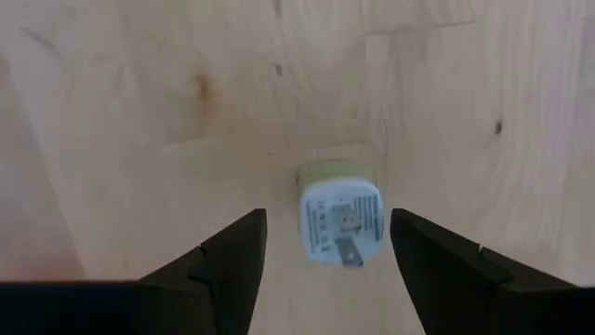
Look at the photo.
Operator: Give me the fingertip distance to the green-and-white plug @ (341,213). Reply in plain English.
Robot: The gap from the gripper tips to the green-and-white plug @ (341,213) is around 0.006 m.
